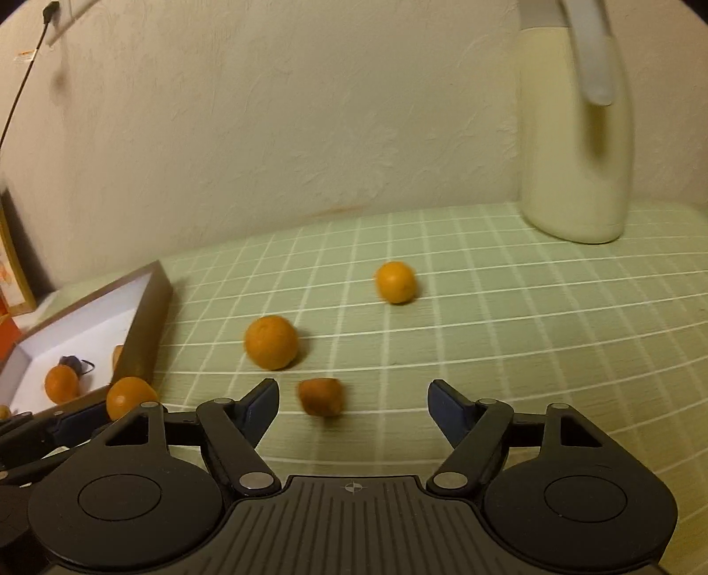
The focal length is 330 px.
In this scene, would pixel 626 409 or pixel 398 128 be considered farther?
pixel 398 128

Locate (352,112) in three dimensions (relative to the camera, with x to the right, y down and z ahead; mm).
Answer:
(-1, -230, 349)

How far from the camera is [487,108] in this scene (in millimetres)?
322

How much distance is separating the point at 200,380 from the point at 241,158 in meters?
0.30

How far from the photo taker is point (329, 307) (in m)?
0.28

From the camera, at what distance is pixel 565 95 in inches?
7.66

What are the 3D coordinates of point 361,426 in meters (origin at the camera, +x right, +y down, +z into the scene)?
(0.005, 0.070, 0.183)

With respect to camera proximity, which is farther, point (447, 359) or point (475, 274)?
point (475, 274)

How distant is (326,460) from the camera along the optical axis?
6.66 inches

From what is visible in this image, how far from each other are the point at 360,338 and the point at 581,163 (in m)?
0.25

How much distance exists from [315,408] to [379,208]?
31.1 cm

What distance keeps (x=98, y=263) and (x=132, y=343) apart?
455 millimetres

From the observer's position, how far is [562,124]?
0.21 m

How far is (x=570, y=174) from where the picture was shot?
237mm

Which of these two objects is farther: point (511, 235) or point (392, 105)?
point (392, 105)

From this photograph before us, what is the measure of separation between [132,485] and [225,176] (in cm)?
44.5

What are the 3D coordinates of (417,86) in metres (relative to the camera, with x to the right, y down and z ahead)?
(0.075, -0.255, 0.319)

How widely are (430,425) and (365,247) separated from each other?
21.7 centimetres

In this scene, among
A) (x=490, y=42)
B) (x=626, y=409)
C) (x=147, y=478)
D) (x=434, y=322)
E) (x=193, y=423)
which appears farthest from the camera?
(x=490, y=42)

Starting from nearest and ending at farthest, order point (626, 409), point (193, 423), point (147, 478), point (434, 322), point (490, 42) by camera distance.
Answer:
point (147, 478)
point (193, 423)
point (626, 409)
point (434, 322)
point (490, 42)

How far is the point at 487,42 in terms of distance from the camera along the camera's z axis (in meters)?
0.27

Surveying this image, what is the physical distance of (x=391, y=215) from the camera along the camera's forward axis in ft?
1.29

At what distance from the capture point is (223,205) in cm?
44.1
